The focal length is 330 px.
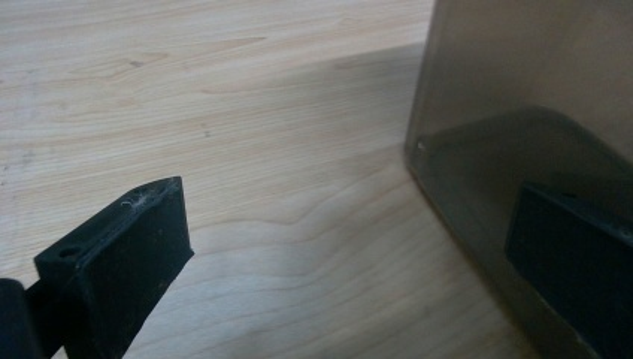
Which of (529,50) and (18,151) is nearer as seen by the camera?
(529,50)

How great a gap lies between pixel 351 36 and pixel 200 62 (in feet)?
0.38

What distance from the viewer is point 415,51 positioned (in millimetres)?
246

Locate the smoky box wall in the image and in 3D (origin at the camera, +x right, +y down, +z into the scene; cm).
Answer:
(515, 83), at (5.8, -2.8, 9.5)

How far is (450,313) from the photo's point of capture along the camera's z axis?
12.9 centimetres

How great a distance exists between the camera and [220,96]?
0.20 m

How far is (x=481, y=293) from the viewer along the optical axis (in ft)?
0.44

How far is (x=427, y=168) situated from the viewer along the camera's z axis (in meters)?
0.17

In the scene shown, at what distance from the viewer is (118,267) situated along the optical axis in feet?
0.20

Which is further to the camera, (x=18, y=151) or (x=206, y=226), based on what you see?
(x=18, y=151)

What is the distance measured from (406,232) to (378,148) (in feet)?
0.17

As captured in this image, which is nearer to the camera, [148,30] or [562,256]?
[562,256]

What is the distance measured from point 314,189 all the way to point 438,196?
0.06 metres

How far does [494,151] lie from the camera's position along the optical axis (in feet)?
0.36

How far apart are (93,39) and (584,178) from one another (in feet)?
0.99

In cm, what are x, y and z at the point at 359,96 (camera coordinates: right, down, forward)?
(2.7, -5.4, 21.0)

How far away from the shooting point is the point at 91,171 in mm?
164

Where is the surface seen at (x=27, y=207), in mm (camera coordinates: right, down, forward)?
(-134, 13, 150)
